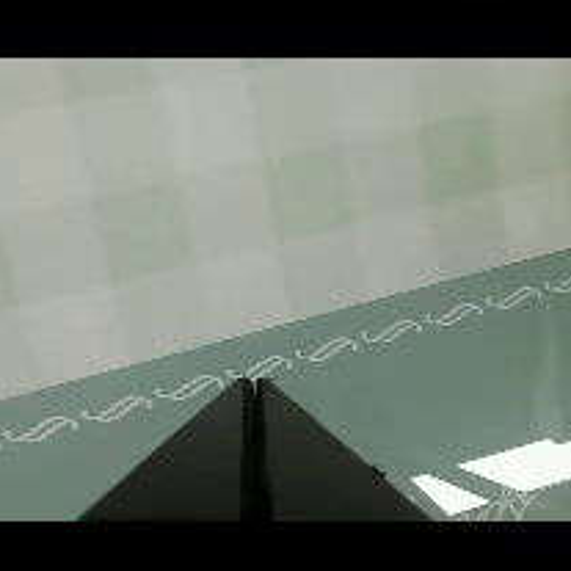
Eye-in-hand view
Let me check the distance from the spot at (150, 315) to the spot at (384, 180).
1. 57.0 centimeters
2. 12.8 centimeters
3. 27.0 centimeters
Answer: 2
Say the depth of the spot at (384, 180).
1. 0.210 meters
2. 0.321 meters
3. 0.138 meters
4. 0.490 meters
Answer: 2
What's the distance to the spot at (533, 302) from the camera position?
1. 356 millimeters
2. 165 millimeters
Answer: 1
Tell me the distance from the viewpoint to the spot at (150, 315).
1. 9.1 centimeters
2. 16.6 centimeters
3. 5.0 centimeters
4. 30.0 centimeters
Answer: 4
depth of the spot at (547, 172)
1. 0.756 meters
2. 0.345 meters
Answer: 2
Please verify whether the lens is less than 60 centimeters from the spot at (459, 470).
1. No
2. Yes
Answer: 2
